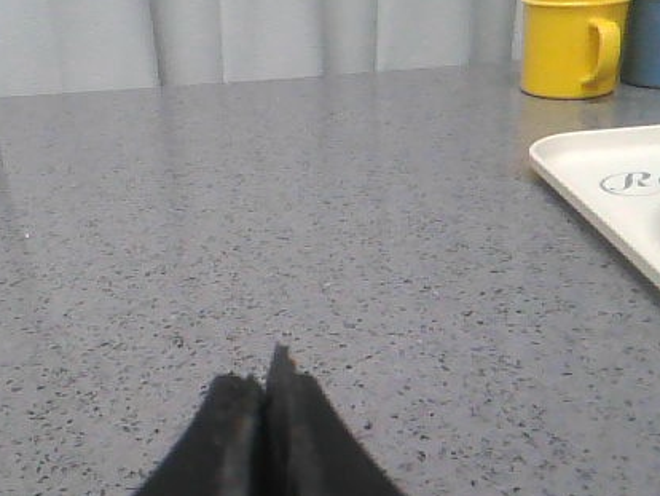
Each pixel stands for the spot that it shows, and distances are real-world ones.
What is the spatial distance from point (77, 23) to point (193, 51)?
0.102 meters

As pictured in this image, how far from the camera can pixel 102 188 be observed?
0.456 meters

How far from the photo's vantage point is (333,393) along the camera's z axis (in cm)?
26.2

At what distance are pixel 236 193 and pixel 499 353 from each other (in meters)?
0.205

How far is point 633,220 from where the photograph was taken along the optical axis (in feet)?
1.244

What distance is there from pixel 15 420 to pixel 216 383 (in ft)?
0.565

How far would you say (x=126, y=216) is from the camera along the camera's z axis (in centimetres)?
41.5

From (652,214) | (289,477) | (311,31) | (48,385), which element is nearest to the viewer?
(289,477)

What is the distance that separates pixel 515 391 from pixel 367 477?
18.6cm

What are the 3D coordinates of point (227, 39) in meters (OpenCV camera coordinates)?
(-0.090, -0.182, 0.679)

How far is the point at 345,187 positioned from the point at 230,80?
293mm

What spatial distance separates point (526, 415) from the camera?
24.9cm

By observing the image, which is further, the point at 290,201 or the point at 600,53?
the point at 600,53

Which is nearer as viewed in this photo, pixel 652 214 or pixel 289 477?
pixel 289 477

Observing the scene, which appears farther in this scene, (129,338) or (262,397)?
(129,338)

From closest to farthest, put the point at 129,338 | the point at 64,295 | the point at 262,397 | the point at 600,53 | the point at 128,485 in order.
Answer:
the point at 262,397 → the point at 128,485 → the point at 129,338 → the point at 64,295 → the point at 600,53

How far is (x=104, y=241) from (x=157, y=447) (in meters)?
0.172

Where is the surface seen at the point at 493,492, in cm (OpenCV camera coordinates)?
(4.4, 6.7, 21.9)

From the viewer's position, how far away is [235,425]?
9.7cm

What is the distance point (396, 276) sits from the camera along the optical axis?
339mm

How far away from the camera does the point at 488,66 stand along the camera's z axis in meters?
0.714

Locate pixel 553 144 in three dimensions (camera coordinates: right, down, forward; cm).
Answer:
(12.8, -5.9, 46.2)

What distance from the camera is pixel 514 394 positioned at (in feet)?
0.852
